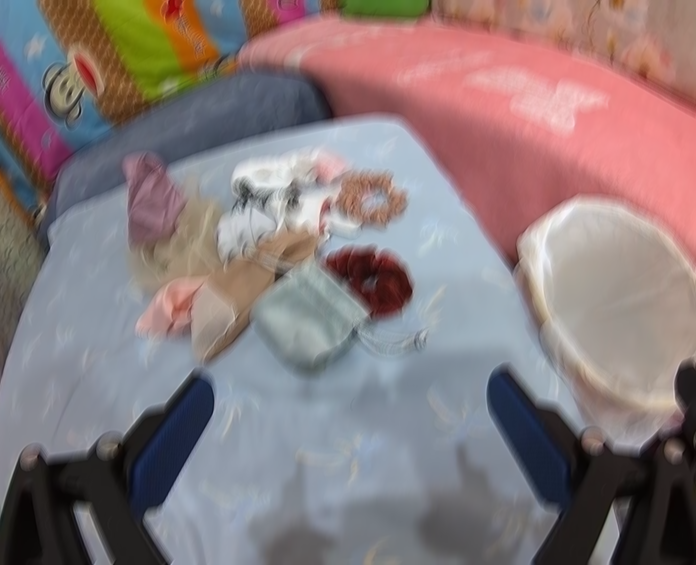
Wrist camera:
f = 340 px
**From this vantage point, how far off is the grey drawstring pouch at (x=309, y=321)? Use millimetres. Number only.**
246

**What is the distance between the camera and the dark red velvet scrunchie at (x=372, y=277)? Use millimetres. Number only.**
280

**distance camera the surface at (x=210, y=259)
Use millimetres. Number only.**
283

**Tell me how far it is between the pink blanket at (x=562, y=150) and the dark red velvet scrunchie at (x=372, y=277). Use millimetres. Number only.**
314

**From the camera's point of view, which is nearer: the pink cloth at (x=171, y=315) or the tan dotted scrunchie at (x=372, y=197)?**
pink cloth

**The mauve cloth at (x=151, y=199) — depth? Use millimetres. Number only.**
276

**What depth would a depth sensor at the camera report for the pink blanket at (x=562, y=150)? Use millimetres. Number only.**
345

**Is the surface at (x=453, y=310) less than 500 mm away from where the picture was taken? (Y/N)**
Y

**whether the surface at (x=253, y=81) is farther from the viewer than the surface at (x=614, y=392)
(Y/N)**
Y

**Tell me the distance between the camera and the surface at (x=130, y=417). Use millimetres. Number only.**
233

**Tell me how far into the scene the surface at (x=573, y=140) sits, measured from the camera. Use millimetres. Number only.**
343

